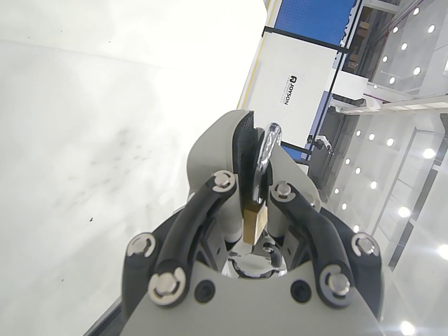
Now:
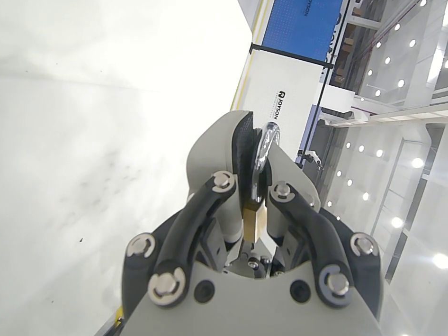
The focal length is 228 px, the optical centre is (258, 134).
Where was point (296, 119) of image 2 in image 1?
[307, 105]
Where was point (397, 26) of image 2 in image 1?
[416, 10]
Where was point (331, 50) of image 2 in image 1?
[346, 34]
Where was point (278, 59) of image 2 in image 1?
[290, 42]
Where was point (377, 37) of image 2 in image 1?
[394, 21]
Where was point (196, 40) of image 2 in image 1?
[210, 15]
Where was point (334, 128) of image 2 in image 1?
[344, 115]
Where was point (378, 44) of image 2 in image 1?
[395, 29]
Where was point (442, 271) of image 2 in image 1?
[447, 262]
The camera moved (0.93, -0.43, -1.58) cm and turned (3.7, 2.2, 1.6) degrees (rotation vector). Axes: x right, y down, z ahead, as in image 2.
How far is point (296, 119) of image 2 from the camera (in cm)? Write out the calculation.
Match in image 1: (307, 105)
Lens distortion: small
Corrected for the turn = (307, 105) rotated by (-3.7, -2.2, -1.6) degrees = (297, 119)
Disparity in x = 297 - 296 = 1 px, too small to triangulate
Depth ≈ 324.0 cm
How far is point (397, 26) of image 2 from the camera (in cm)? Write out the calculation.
Match in image 1: (416, 10)
Lens distortion: too large to triangulate
Depth ≈ 607.0 cm
